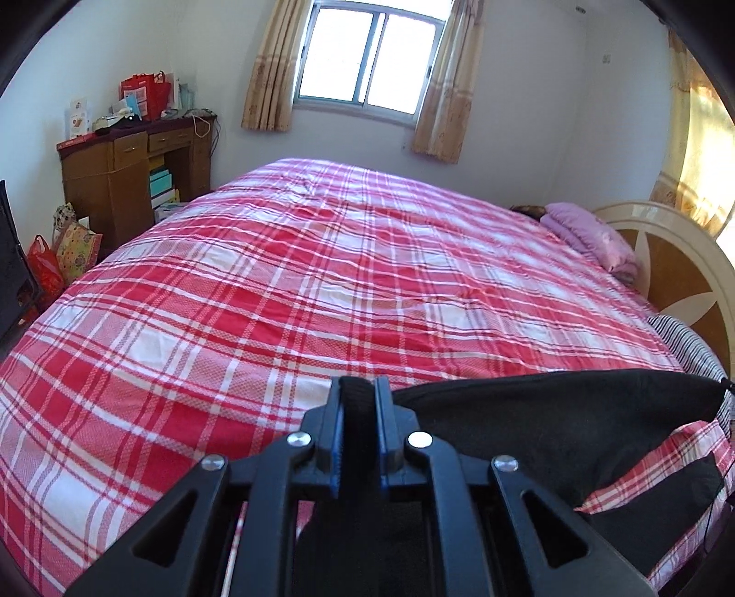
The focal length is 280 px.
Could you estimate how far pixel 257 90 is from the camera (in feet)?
4.777

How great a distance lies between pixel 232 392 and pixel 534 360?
37.5 centimetres

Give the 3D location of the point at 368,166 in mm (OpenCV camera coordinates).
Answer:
(72, -1116, 1937)

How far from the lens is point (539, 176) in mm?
1808

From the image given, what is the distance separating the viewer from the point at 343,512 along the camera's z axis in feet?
0.278

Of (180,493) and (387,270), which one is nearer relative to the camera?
(180,493)

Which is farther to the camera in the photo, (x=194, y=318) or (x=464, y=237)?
(x=464, y=237)

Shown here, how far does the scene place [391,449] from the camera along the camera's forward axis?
71mm

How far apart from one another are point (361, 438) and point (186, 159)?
2215mm

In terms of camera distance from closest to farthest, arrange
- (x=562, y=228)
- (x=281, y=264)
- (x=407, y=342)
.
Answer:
1. (x=407, y=342)
2. (x=281, y=264)
3. (x=562, y=228)

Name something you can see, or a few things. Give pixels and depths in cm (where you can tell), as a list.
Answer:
- black pants (565,413)
- bed (321,285): 36.4 cm

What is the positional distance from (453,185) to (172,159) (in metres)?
2.150

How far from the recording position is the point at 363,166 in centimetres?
193.5

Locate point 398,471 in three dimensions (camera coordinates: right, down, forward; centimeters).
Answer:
(1.1, 4.3, 6.8)

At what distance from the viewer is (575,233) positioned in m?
1.064

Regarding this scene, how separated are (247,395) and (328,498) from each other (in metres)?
0.170

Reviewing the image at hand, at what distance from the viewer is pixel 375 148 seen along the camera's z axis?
1851 millimetres

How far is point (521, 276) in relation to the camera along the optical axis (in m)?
0.564
